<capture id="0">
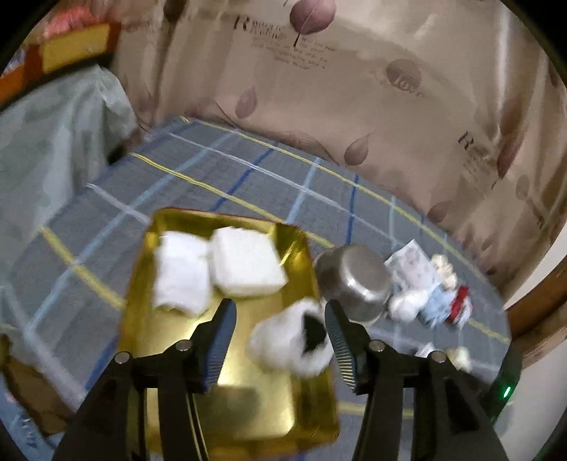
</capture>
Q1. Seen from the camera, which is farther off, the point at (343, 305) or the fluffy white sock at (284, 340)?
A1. the point at (343, 305)

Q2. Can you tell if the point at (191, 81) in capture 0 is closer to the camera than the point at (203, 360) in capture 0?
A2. no

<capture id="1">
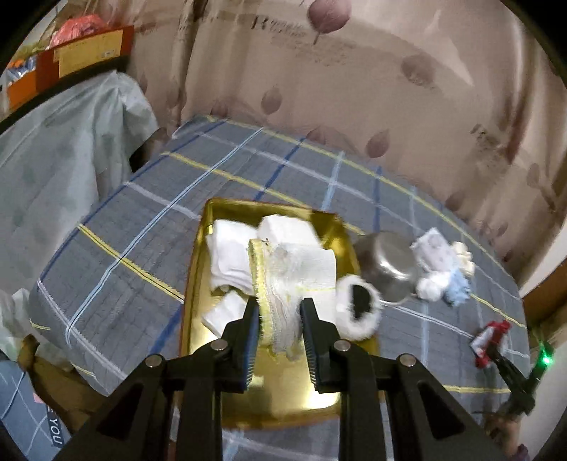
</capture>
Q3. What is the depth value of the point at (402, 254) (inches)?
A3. 10.9 in

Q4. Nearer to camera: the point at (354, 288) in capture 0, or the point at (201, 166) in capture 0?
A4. the point at (354, 288) in capture 0

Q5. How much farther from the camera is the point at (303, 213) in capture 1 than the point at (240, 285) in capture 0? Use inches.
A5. 3.0 in

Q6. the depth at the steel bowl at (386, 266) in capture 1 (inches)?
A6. 10.2 in

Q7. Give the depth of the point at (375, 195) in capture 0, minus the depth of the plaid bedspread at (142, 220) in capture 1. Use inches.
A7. 8.3 in

